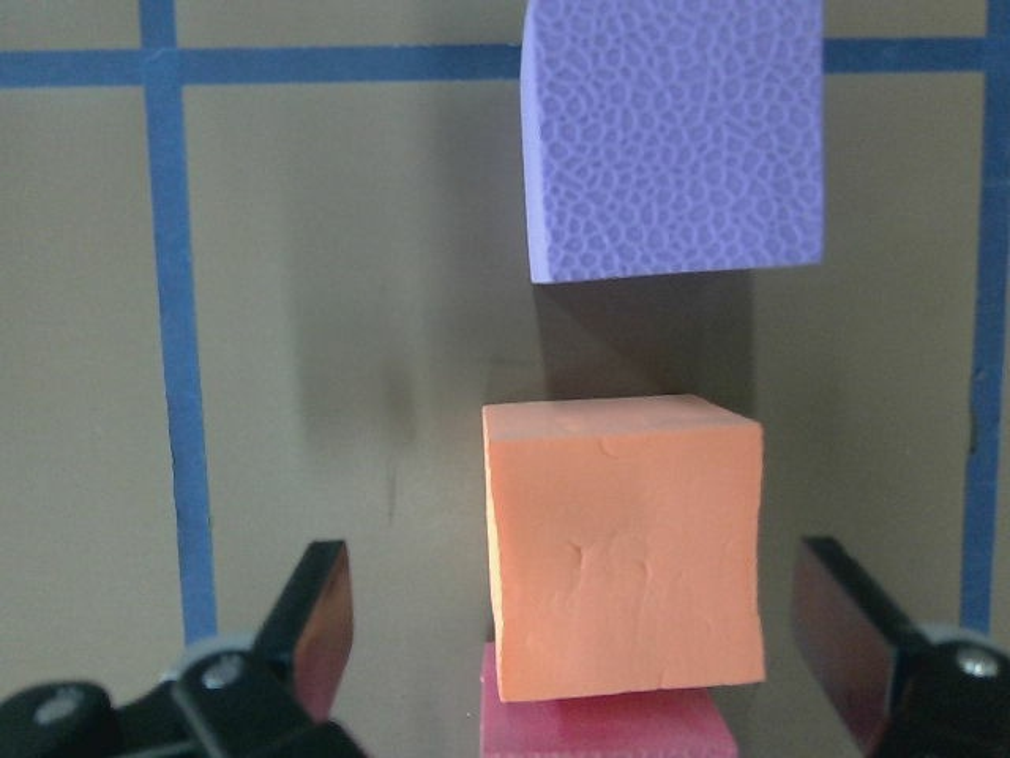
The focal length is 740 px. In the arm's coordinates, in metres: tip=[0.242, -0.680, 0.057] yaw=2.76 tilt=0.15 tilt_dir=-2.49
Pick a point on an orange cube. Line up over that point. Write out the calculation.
Orange cube: at (625, 545)
Spot straight below the gripper: (570, 555)
Offset right in the picture: about 0.011 m
Offset up in the picture: about 0.005 m
Picture right, in the arm's axes = (cos(yaw), sin(yaw)) = (cos(2.76), sin(2.76)) = (-0.928, 0.372)
Picture up, in the arm's axes = (-sin(yaw), cos(yaw)) = (-0.372, -0.928)
Move = offset right * picture right + offset up * picture up = 0.011 * (-0.928, 0.372) + 0.005 * (-0.372, -0.928) = (-0.012, -0.001) m
Target = tip + move = (0.242, -0.680) + (-0.012, -0.001) = (0.230, -0.681) m
Length of the move = sqrt((-0.012)^2 + (-0.001)^2) = 0.012 m
Lined up before the move (within 0.02 m)? 0.012 < 0.02, so yes
